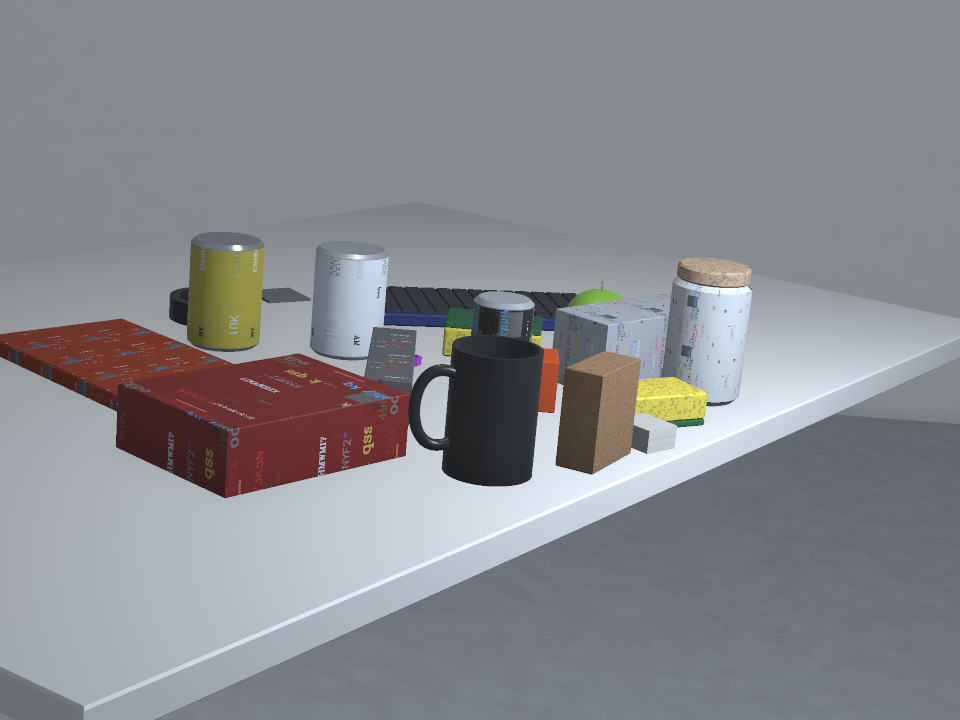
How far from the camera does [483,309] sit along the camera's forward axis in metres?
1.53

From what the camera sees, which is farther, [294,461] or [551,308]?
[551,308]

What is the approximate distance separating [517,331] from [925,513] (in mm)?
2991

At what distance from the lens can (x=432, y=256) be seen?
2336 millimetres

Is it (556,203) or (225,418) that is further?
(556,203)

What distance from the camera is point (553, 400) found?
1.69 metres

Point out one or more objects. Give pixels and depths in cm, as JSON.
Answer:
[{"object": "can", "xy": [347, 298], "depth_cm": 178.8}, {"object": "jar", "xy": [709, 326], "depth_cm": 173.2}]

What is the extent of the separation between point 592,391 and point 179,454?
349 mm

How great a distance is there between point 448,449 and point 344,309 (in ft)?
1.14

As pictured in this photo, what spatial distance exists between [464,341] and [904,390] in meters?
3.77

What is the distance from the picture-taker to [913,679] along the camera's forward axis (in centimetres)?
336.3

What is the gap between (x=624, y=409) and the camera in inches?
61.24

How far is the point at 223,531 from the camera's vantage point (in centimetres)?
132.2

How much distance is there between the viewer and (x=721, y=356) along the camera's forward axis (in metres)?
1.74

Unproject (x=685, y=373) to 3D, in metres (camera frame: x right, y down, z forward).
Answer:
(0.202, 0.013, 1.750)

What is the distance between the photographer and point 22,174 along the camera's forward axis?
4.86 meters

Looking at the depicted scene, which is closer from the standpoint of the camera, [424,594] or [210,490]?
[424,594]

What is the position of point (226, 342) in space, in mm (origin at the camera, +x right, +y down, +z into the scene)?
(-256, -18, 1794)
